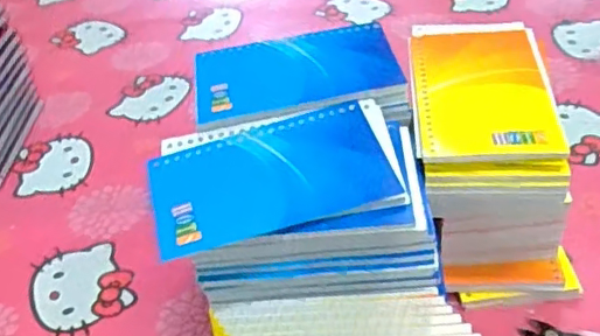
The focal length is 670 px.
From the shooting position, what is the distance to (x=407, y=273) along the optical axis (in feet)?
1.22

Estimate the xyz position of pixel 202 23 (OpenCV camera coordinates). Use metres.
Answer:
(-0.118, -0.175, 0.811)

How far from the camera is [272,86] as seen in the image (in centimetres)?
42.9

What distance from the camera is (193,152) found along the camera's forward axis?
396mm

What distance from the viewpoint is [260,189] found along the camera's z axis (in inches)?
14.59

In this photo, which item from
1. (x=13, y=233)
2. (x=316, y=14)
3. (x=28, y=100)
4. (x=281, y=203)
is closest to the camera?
(x=281, y=203)

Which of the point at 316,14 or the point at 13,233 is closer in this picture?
the point at 13,233

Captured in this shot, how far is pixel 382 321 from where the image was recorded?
0.37 meters

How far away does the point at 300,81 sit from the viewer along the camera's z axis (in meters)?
0.43

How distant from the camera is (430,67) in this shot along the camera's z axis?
440 mm

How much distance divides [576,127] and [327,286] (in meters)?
0.33

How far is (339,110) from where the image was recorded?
40.6 centimetres

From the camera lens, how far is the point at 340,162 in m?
0.38

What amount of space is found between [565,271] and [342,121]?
19.8 cm

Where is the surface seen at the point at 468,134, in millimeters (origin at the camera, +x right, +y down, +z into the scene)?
(98, -19, 388)

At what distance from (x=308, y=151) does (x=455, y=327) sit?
12.7 centimetres

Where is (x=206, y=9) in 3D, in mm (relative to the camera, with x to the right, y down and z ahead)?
(-117, -197, 831)

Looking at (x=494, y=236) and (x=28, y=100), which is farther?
(x=28, y=100)

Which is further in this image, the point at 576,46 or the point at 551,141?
the point at 576,46

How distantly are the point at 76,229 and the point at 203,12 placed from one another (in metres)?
0.37

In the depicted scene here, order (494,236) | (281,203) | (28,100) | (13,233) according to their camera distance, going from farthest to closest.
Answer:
(28,100) → (13,233) → (494,236) → (281,203)

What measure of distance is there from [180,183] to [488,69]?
212 millimetres

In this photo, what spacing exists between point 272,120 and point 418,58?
0.12 meters
